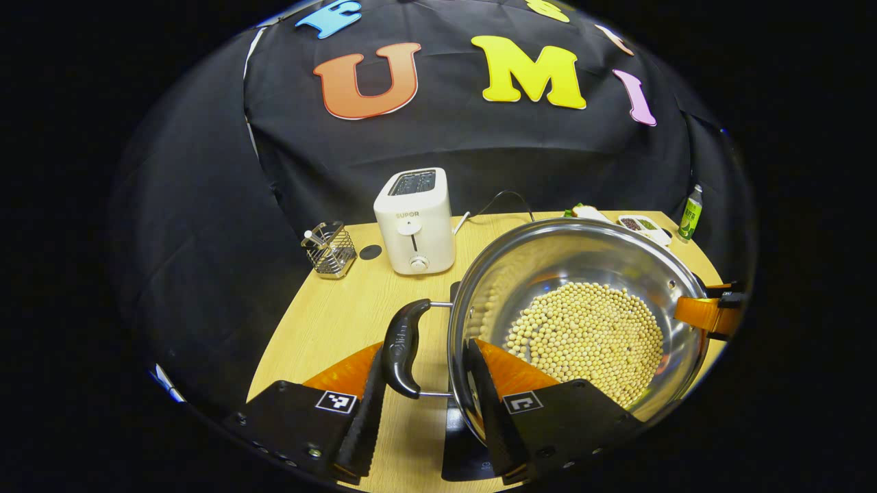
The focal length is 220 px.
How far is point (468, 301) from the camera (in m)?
0.141
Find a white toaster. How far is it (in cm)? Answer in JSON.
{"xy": [412, 204], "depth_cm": 30.7}
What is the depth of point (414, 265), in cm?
36.8
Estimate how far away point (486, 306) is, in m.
0.172
